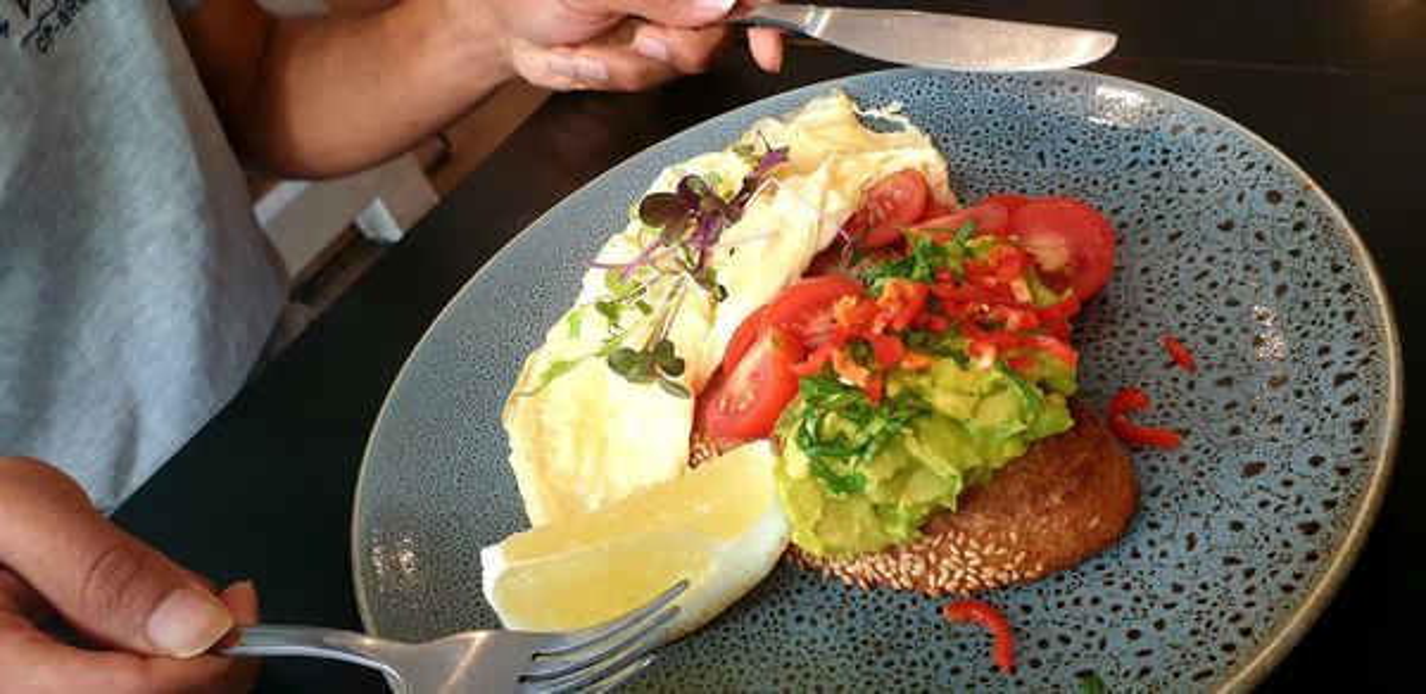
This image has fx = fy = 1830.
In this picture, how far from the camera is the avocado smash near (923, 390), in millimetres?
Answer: Approx. 440 millimetres
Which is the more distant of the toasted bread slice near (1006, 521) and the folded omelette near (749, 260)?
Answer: The folded omelette
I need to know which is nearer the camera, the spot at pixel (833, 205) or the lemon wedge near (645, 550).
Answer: The lemon wedge near (645, 550)
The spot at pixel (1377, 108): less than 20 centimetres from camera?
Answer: No
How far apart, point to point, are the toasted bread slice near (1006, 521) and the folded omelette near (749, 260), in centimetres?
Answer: Approx. 11.7 centimetres
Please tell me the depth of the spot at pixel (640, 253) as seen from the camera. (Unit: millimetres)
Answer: Approx. 541 millimetres
